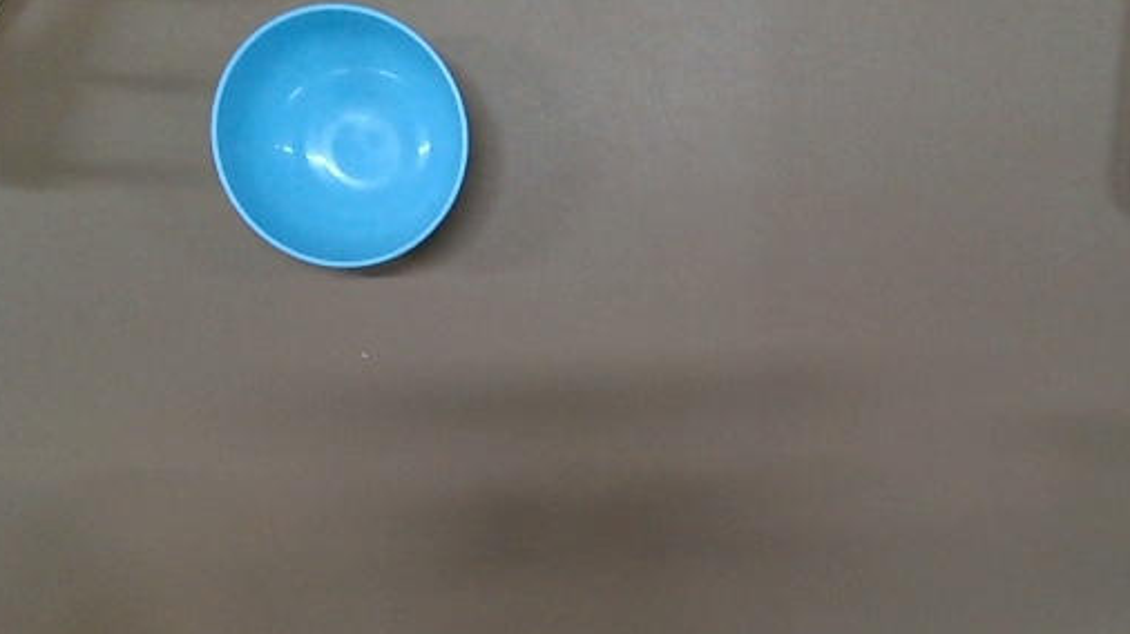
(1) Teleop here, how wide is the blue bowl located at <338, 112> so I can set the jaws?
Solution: about 0.133 m
